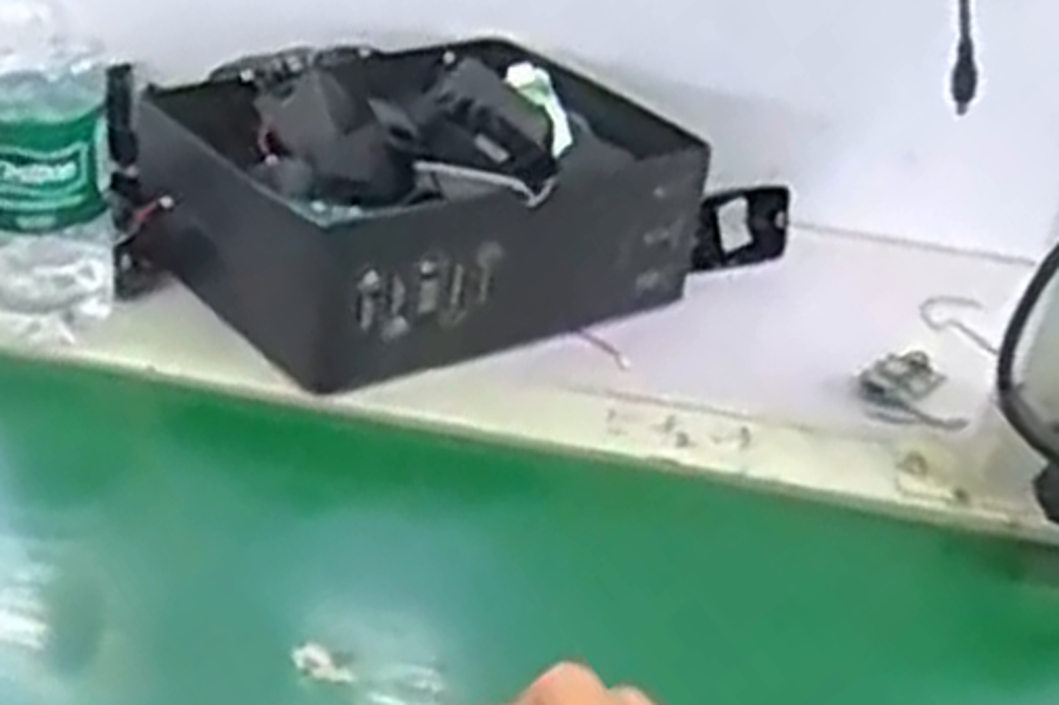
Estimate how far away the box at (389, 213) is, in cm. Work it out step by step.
Edge pixels: (140, 234), (704, 196)
Physical span ≈ 30.1 cm
Apparent span = sqrt((704 - 140)^2 + (234 - 196)^2) = 565 px
Focal length ≈ 1540 px
Depth = focal length * physical span / apparent span = 1540 * 30.1 / 565 = 82.0 cm
